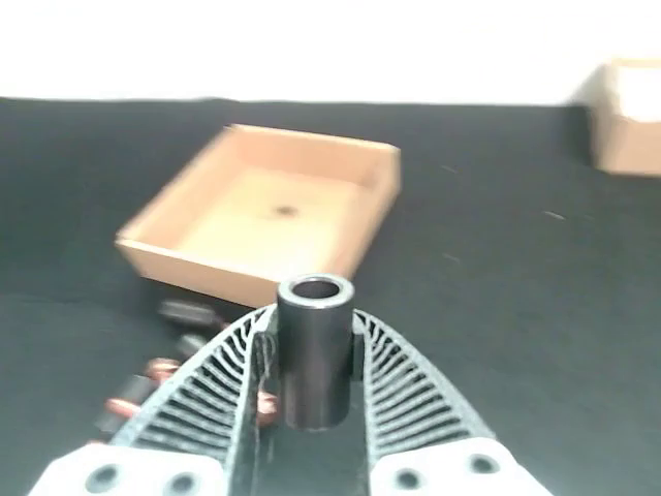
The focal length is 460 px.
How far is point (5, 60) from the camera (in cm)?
57.5
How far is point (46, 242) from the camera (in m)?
0.406
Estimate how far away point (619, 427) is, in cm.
24.7
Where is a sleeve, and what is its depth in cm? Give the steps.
Pixel: (315, 366)
Edges: (316, 274), (316, 429)
Span in the image = 429 − 274 = 155 px
Actual span ≈ 4.2 cm
Distance from the camera = focal length × actual span ÷ span in the image = 460 × 4.2 ÷ 155 = 12.5 cm
